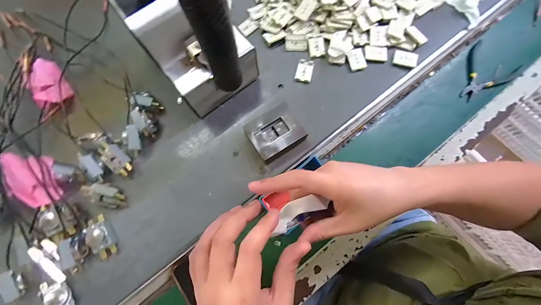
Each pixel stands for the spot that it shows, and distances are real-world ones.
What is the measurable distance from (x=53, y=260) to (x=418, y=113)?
612 mm

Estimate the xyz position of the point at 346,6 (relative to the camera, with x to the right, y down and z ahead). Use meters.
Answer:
(0.134, -0.258, 0.412)

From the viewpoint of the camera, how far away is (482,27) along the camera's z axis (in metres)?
0.446

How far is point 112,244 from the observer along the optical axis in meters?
0.333

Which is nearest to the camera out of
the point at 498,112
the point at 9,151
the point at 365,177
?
the point at 365,177

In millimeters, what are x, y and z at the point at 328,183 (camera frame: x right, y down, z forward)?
(52, 28, 209)

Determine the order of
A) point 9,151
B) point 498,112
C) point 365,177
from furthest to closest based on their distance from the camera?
point 498,112, point 9,151, point 365,177

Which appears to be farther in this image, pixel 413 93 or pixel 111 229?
pixel 413 93

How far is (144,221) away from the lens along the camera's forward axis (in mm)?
352

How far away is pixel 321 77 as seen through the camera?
1.312 feet

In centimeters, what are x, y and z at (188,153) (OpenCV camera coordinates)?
(-13.5, 0.1, 38.3)

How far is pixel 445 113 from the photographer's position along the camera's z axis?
1.374 feet

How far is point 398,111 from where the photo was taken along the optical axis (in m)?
0.417

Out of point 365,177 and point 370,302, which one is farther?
point 370,302

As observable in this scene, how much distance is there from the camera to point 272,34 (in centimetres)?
41.9

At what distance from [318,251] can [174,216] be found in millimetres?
231

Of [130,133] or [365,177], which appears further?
[130,133]

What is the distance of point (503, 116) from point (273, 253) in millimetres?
466

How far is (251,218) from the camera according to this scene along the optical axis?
0.213m

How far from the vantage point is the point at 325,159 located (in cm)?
41.5

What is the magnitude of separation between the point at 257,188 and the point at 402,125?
1.079 feet

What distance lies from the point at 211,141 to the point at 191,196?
9.3 cm

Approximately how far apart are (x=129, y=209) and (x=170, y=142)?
11.9 centimetres
